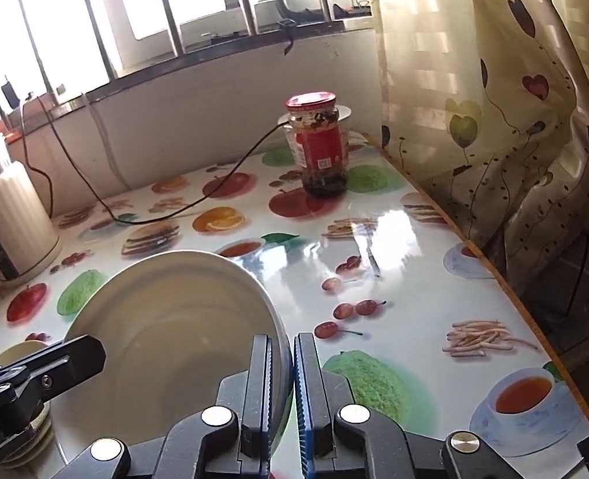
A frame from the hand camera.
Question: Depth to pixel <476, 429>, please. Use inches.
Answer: 7.8

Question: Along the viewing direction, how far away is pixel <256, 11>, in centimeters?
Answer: 59.6

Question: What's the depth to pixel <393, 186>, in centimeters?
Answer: 48.2

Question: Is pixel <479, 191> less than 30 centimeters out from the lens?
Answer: No

